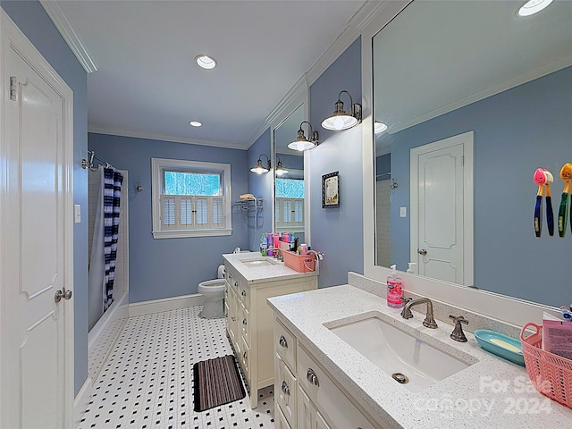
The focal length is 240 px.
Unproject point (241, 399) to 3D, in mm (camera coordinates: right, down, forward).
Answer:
(-322, 1349, 1735)

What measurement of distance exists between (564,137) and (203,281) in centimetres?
378

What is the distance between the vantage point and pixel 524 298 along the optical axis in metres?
0.81

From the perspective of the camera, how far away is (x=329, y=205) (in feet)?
5.76

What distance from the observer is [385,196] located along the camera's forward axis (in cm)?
137

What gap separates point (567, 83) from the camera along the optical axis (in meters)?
0.73

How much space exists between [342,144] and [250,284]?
116cm

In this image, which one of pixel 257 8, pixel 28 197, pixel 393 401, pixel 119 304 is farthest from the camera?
pixel 119 304

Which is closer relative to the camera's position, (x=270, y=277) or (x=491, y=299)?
(x=491, y=299)

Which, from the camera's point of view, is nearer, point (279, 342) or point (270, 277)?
point (279, 342)

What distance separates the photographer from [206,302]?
313 centimetres

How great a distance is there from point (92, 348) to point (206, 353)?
37.8 inches

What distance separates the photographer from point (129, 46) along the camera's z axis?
1615 millimetres

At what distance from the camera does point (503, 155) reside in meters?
0.89

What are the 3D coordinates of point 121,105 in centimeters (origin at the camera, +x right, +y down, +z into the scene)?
(-171, -112, 247)

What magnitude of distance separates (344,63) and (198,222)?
289 centimetres

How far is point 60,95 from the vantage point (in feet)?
4.58

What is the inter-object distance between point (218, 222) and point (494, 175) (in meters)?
3.40

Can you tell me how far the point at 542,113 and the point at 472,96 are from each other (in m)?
0.25

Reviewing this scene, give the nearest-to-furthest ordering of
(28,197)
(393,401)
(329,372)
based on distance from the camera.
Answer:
(393,401)
(329,372)
(28,197)

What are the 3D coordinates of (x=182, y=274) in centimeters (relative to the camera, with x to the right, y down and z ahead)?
(-151, 88, 349)

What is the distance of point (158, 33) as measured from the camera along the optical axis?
4.90 ft
